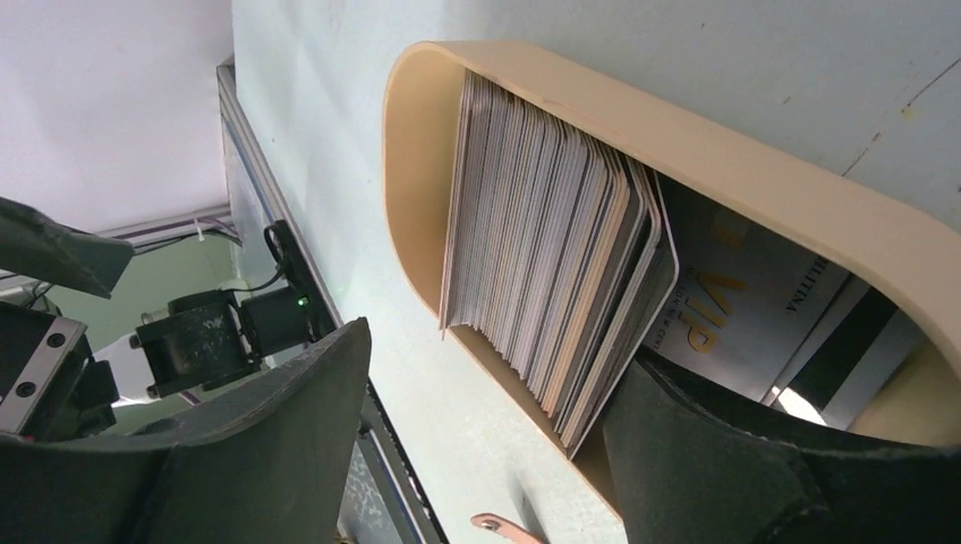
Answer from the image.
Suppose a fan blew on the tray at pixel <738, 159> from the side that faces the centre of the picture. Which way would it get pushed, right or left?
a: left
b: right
b
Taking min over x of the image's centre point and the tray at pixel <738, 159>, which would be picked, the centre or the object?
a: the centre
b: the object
a
